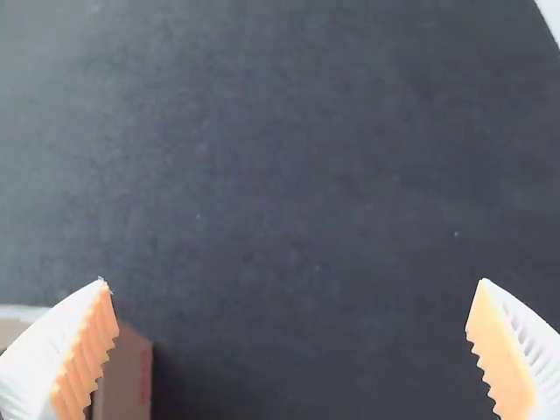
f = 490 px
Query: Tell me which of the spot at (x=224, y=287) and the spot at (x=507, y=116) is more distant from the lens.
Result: spot at (x=507, y=116)
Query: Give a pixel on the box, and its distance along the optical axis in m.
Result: (x=123, y=379), 0.29m
